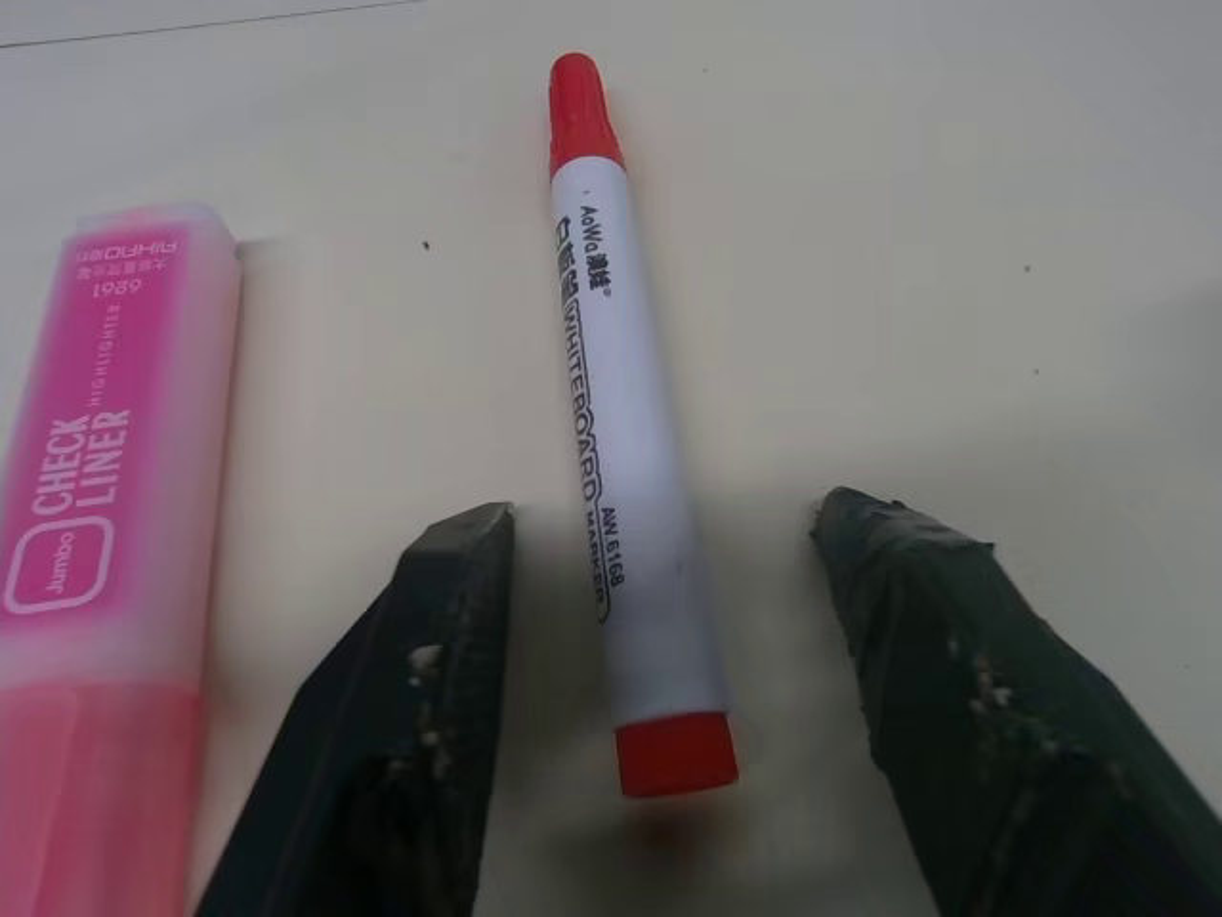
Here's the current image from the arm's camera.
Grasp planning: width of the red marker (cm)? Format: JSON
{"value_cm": 1.4}
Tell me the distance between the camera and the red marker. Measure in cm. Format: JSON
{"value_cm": 9.9}
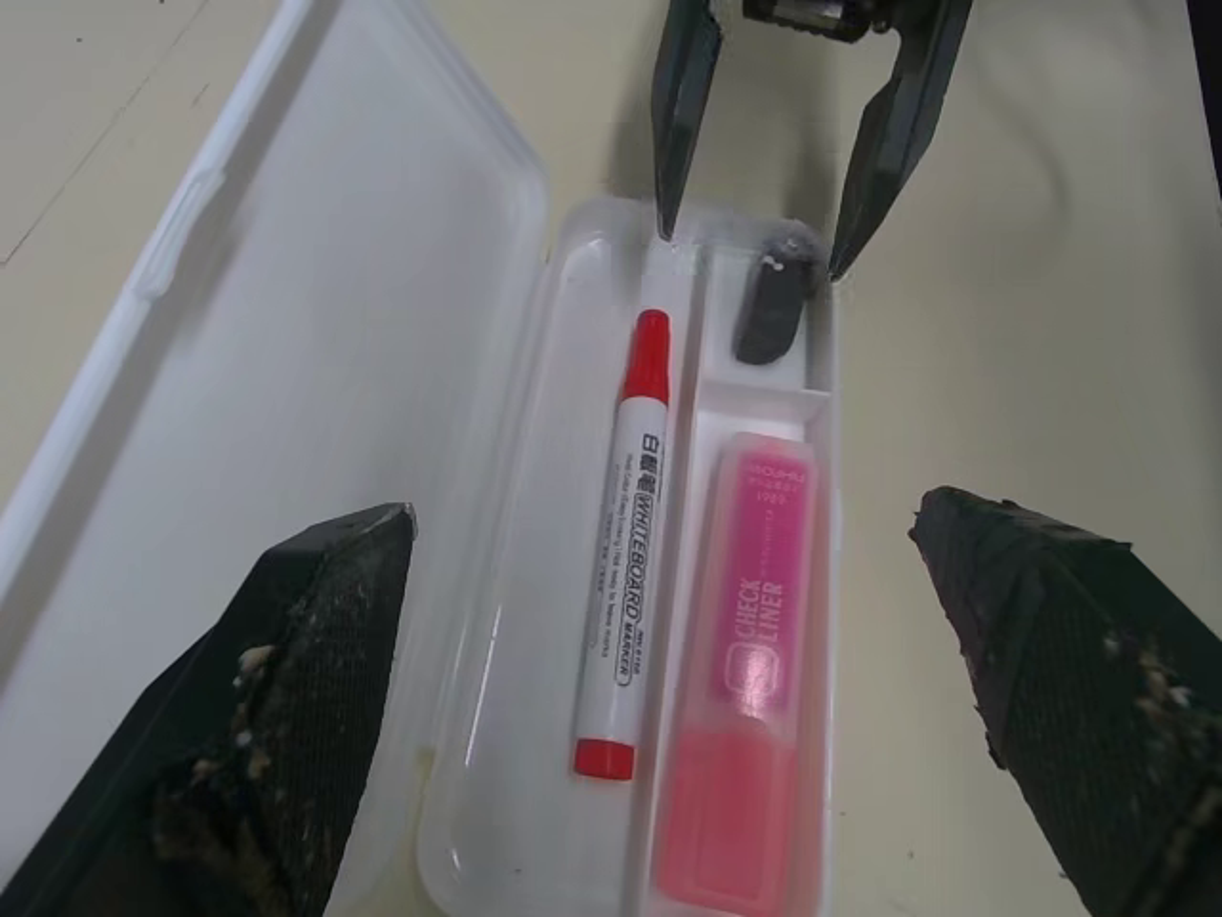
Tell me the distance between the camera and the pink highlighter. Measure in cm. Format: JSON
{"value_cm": 16.7}
